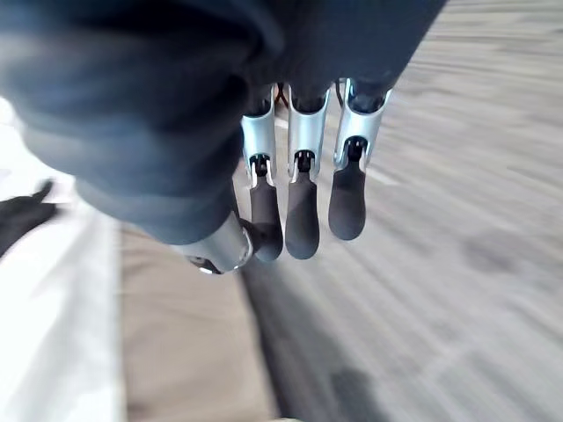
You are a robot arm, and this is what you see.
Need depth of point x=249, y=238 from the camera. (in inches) 4.8
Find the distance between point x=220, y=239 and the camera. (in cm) 9.2
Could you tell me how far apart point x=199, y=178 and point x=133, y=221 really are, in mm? 23
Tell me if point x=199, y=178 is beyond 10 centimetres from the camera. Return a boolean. False
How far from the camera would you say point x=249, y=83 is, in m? 0.067
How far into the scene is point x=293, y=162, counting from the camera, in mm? 146
